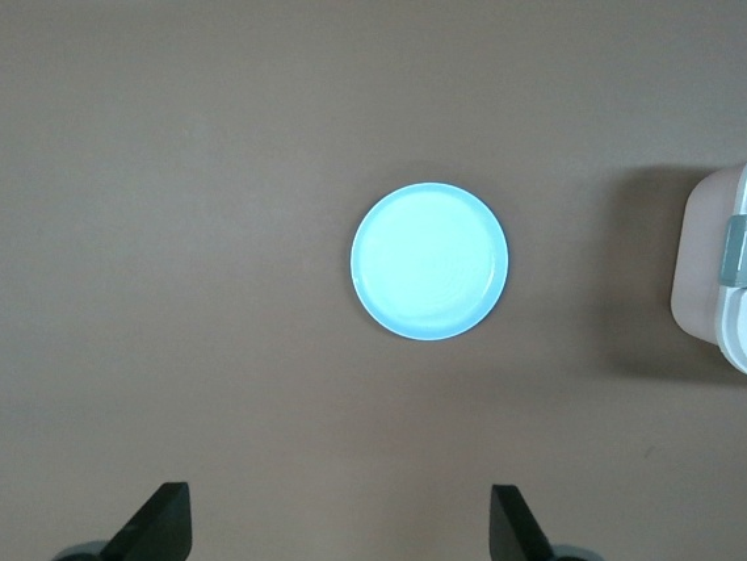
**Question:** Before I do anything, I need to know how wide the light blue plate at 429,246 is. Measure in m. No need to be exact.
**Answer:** roughly 0.19 m

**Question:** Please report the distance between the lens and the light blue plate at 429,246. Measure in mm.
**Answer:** roughly 614 mm

